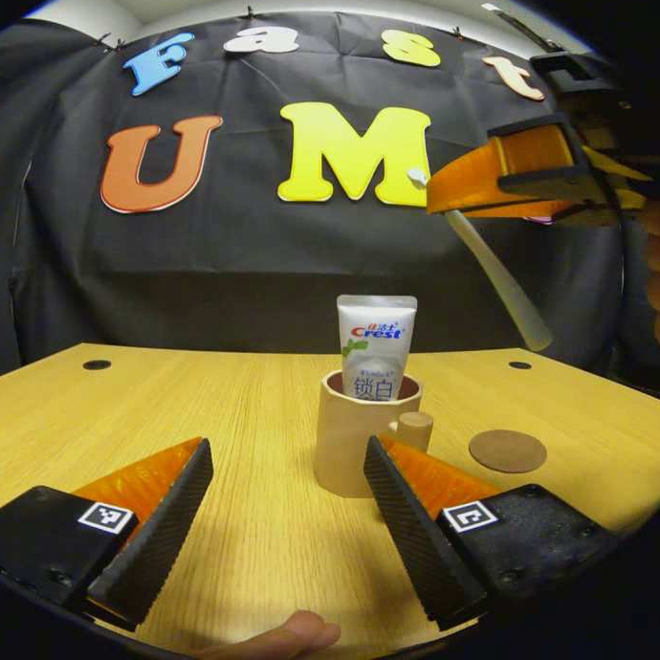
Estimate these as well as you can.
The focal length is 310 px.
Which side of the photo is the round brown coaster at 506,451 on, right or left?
Right.
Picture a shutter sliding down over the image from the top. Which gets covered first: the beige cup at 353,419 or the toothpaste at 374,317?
The toothpaste.
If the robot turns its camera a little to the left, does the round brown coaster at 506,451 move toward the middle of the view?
No.
